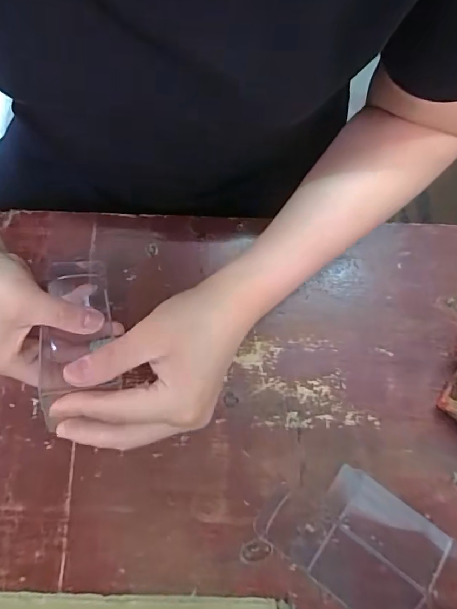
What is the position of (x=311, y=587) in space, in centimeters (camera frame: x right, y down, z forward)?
(6.6, 22.9, 38.3)

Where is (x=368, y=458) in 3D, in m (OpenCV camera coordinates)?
(0.121, 0.131, 0.396)

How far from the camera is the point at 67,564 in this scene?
0.374 m

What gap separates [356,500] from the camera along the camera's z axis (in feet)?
1.279

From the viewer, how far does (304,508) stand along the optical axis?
38.8 centimetres

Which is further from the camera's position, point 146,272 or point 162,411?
point 146,272

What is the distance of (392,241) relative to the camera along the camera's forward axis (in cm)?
40.9

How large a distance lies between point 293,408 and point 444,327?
161 millimetres

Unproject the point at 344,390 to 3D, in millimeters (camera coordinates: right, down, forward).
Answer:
(104, 75, 398)

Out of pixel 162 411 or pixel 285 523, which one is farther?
pixel 285 523

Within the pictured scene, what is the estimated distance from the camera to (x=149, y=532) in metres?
0.381

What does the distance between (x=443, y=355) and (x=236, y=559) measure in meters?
0.256

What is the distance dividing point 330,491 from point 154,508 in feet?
0.507

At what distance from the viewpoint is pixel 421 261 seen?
410 millimetres

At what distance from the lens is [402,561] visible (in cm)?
38.7

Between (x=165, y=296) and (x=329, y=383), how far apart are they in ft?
0.569

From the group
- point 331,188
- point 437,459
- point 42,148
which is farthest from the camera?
point 437,459

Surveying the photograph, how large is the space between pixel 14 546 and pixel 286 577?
0.234 meters

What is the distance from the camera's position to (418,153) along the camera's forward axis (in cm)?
29.6

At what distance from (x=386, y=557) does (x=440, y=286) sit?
0.785 feet

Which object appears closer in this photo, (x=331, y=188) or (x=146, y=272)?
(x=331, y=188)

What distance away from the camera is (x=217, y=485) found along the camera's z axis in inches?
15.19

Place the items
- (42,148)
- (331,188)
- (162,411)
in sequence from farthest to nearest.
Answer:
(42,148) → (331,188) → (162,411)
